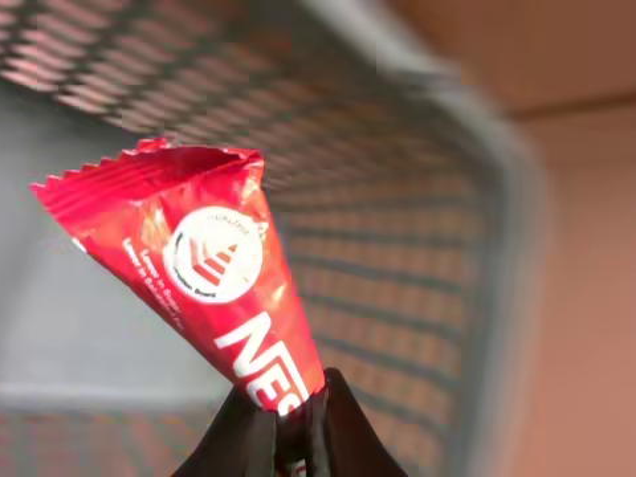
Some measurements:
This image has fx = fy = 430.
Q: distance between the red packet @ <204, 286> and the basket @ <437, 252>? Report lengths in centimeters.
31.9 cm
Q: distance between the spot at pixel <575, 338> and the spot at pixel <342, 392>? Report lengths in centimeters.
52.7 cm
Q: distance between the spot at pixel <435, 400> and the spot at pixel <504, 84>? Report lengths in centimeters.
34.7 cm
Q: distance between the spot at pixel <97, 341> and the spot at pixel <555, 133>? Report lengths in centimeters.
54.7 cm
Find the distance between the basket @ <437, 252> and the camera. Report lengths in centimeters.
36.4 cm
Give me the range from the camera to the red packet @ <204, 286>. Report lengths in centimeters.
6.7 cm
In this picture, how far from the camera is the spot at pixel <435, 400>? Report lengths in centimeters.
32.7 cm
